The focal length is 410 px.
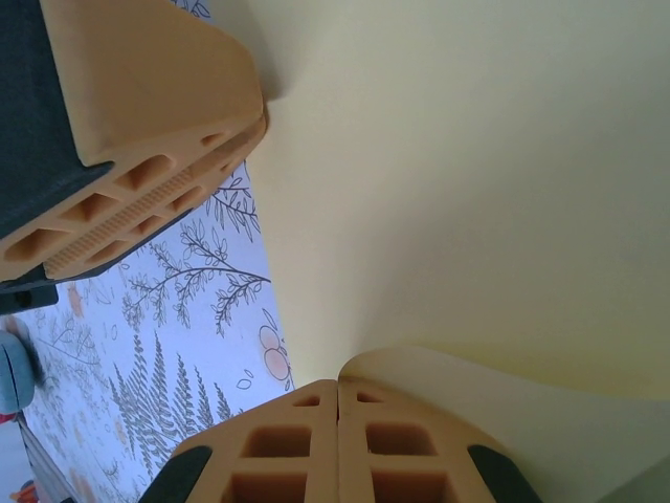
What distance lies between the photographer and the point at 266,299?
0.114 metres

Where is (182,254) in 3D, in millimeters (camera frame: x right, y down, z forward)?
(-52, 1, 139)

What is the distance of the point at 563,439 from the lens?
0.068m

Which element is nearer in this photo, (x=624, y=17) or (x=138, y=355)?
(x=624, y=17)

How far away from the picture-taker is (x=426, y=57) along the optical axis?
6.9 centimetres

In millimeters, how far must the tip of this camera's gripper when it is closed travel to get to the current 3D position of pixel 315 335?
17

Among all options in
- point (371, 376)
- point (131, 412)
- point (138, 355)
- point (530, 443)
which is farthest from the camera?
point (131, 412)

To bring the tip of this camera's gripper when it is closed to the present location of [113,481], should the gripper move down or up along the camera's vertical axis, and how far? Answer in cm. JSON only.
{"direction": "down", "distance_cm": 12.2}

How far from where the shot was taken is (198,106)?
72mm

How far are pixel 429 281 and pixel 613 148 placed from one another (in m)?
0.036

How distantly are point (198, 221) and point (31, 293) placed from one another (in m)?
0.049

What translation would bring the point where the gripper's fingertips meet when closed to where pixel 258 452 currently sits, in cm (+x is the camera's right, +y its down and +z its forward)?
(-1.4, 0.1, -2.2)

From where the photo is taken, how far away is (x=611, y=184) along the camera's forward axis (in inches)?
2.19

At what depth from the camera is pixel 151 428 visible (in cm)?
20.1

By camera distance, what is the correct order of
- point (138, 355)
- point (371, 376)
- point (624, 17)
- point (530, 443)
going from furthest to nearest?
point (138, 355)
point (371, 376)
point (530, 443)
point (624, 17)

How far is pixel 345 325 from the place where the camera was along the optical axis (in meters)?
0.095

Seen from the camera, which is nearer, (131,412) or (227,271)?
(227,271)

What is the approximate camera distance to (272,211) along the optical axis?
10.4cm

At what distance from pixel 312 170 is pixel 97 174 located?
0.043 m

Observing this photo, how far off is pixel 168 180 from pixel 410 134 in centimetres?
5.3

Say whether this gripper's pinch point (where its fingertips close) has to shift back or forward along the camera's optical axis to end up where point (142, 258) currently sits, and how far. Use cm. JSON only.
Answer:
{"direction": "forward", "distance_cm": 6.9}

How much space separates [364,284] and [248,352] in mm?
55

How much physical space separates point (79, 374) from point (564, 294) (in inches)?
12.04

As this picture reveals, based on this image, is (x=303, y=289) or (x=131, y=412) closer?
(x=303, y=289)

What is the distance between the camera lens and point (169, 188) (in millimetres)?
91

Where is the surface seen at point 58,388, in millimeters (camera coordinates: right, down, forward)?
(-223, 110, 328)

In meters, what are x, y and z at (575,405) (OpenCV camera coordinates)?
(0.038, 0.025, 0.065)
